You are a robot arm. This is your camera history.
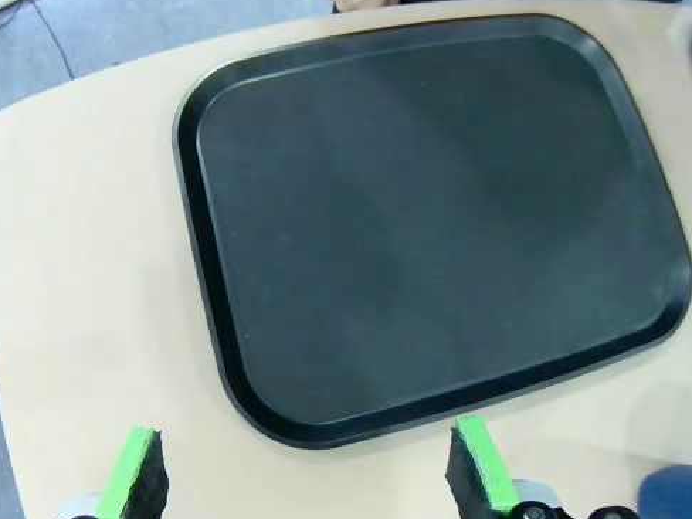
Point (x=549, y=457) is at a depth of thirty-one centimetres.
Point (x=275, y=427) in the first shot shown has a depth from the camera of twenty-nine centimetres.
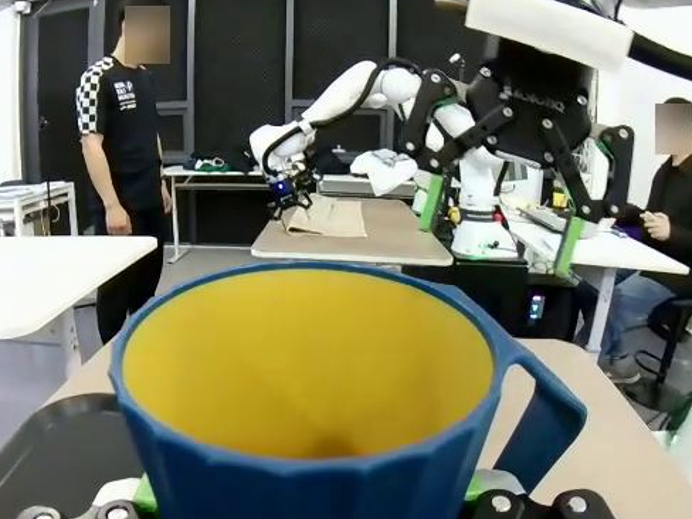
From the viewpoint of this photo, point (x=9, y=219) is two hundred eighty-seven centimetres away.
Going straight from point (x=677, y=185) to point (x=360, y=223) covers one hundred forty-three centimetres.
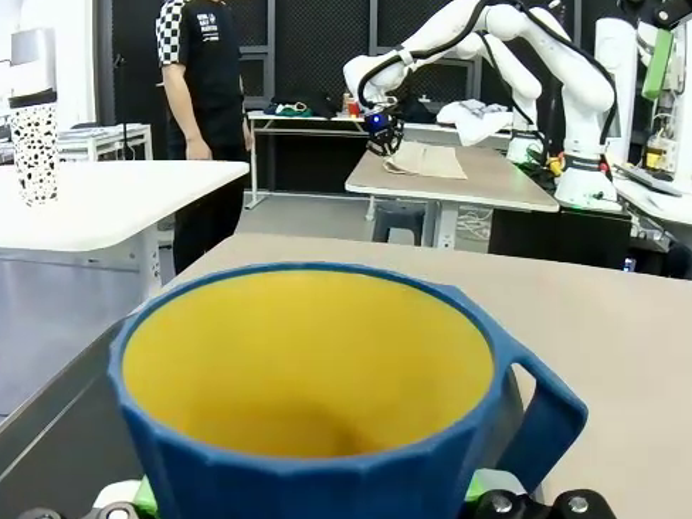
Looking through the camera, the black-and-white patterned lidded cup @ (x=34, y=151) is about sixty-eight centimetres away.
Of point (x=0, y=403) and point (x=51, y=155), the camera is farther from point (x=0, y=403).
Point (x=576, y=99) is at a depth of one hundred thirty-five centimetres.
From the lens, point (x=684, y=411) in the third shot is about twenty-eight centimetres away.
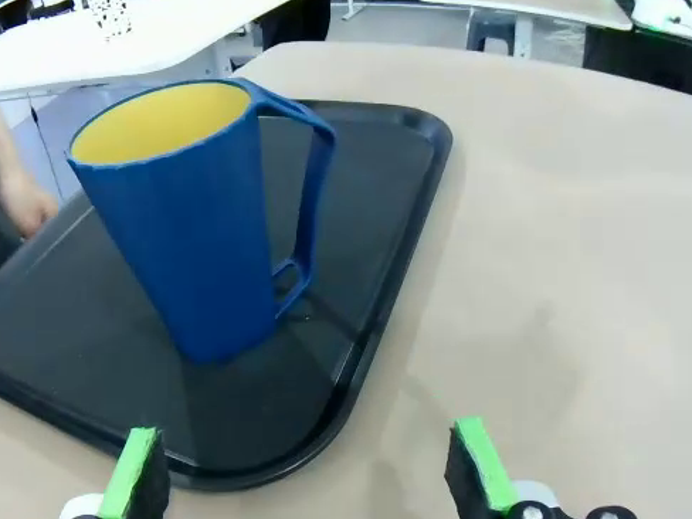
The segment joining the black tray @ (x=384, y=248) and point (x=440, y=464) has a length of fourteen centimetres.
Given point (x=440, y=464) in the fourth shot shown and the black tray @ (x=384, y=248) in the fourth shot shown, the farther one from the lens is the black tray @ (x=384, y=248) in the fourth shot shown.
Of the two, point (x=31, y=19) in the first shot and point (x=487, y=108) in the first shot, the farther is point (x=31, y=19) in the first shot.
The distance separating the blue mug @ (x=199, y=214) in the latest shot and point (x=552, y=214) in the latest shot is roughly twenty-four centimetres.
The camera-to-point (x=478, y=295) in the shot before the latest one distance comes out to forty-four centimetres.
